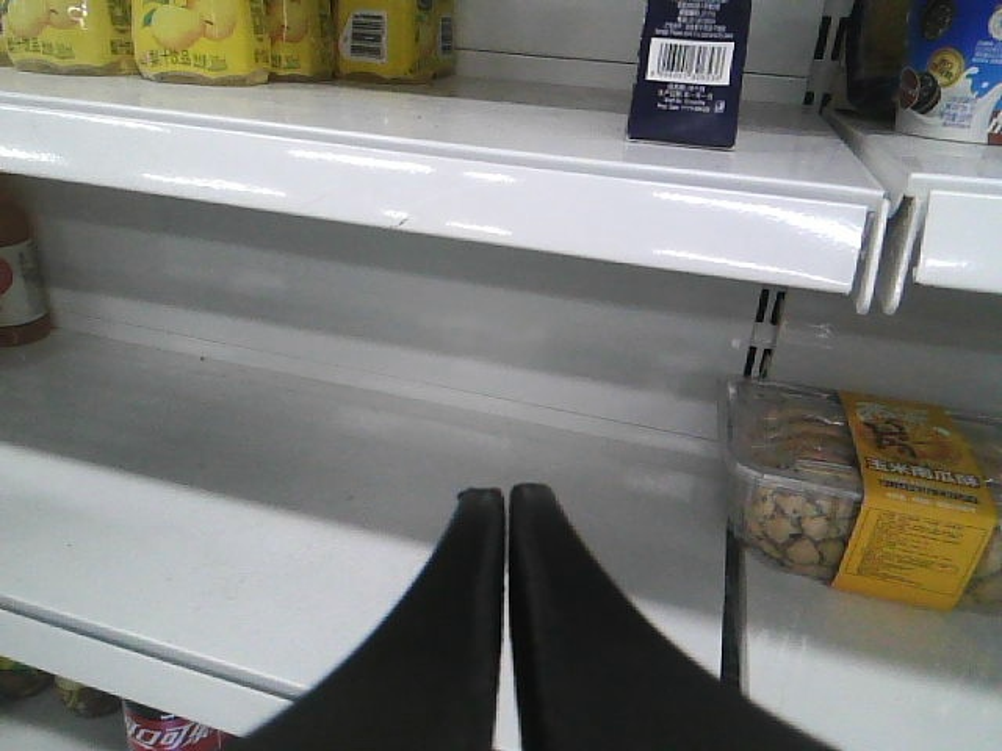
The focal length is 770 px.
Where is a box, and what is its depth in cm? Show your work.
Position in the image: (694, 43)
Edge pixels: (640, 63), (741, 75)
Apparent size = √((741 − 640)² + (75 − 63)²) = 102 px
Real size ≈ 3.8 cm
Distance from the camera = focal length × real size ÷ apparent size = 770 × 3.8 ÷ 102 = 28.7 cm
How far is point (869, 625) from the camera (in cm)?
49.4
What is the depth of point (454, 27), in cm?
58.9
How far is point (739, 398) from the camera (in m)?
0.59
